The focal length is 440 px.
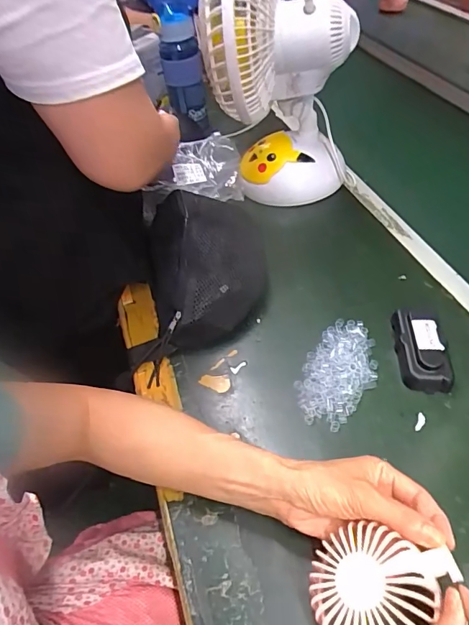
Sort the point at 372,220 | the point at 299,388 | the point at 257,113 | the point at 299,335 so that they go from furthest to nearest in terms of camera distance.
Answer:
the point at 372,220
the point at 257,113
the point at 299,335
the point at 299,388

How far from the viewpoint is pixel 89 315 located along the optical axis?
587 millimetres

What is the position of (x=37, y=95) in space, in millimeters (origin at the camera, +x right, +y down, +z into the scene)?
(-159, -175, 354)

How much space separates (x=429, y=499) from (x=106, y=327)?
43.6 cm

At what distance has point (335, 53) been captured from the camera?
569 millimetres

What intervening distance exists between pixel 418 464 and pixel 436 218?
811 millimetres

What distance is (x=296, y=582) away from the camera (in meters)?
0.359

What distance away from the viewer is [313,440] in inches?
17.43

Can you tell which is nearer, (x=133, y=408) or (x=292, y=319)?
(x=133, y=408)

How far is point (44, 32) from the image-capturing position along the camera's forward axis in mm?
317

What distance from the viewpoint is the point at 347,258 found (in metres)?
0.608

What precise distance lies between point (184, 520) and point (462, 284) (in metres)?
0.446

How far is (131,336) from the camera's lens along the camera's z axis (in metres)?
0.550

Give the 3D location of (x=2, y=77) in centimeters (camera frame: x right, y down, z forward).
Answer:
(-18.4, -18.7, 34.7)

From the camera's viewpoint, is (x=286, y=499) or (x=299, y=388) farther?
(x=299, y=388)

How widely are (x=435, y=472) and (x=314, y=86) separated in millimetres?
501

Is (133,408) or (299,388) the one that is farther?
(299,388)

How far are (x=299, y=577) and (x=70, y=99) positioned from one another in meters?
0.431

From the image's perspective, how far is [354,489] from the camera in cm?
33.1

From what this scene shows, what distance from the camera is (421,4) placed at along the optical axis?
4.596 ft

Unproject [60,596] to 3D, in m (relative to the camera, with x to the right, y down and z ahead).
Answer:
(-0.177, 0.288, 0.444)

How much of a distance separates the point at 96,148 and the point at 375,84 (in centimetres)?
87.5

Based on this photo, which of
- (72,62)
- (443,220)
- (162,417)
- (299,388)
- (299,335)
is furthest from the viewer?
(443,220)
